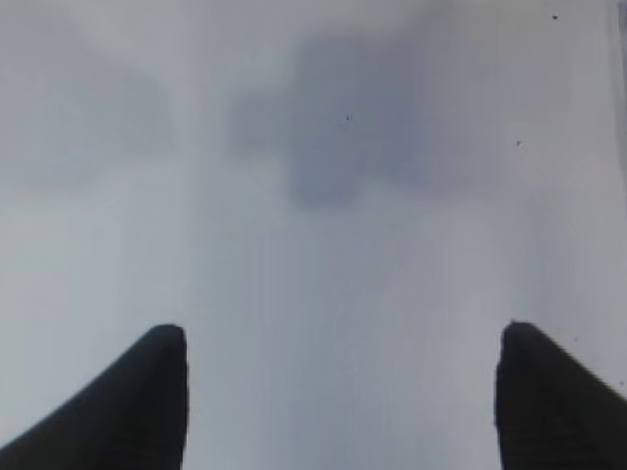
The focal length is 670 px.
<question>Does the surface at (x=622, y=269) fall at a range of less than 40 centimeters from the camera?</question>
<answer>yes</answer>
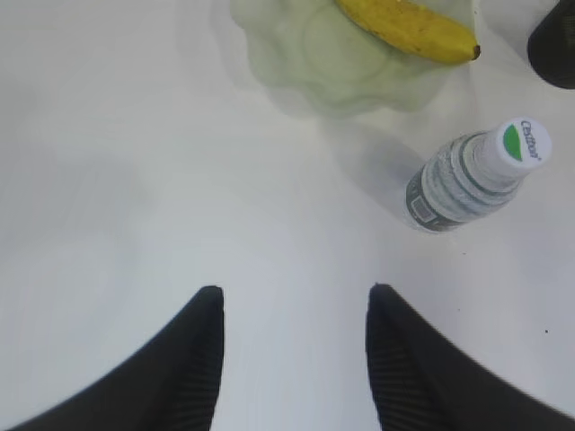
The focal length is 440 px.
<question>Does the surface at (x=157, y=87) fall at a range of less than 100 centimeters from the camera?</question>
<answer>yes</answer>
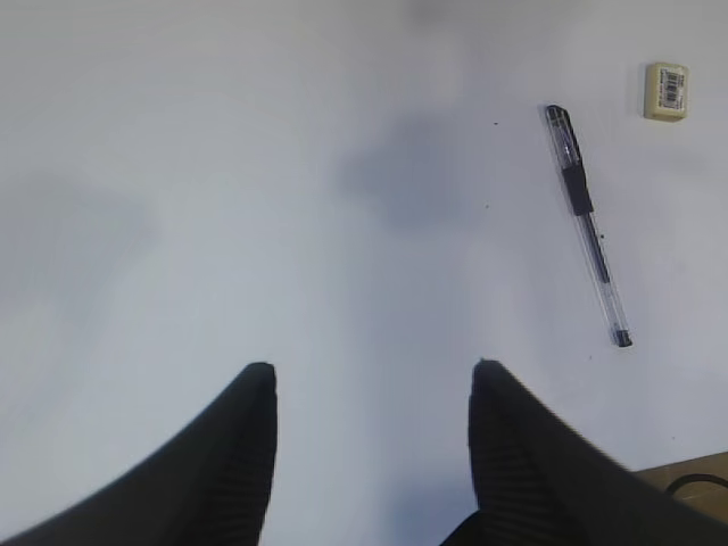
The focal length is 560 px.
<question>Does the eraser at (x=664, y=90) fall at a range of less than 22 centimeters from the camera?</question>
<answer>no</answer>
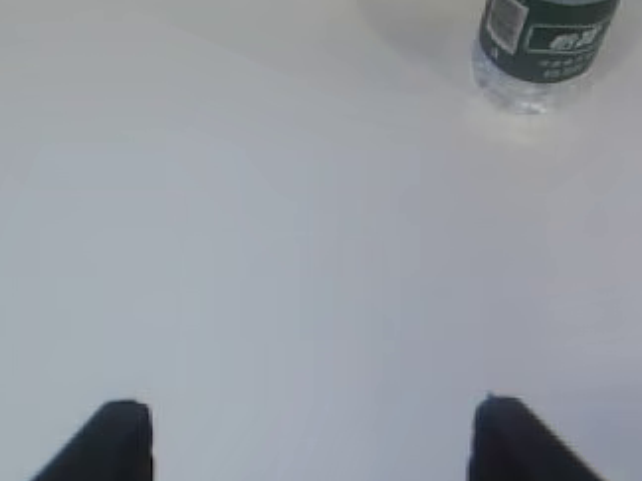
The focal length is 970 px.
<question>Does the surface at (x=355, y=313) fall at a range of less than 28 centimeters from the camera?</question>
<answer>no</answer>
